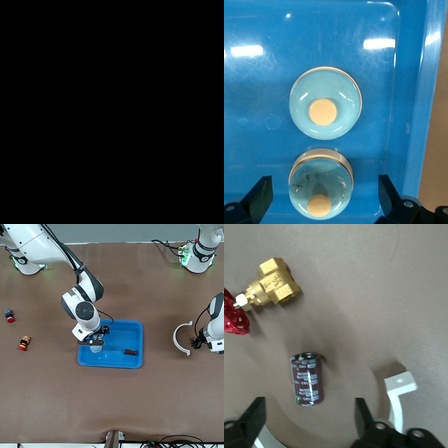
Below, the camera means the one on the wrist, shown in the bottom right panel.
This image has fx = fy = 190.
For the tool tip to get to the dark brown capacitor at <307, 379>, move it 0.003 meters left, 0.025 meters up and 0.012 meters forward.
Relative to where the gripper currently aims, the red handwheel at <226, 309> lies 0.070 meters left and 0.089 meters up.
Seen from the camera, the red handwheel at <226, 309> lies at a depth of 0.156 meters.
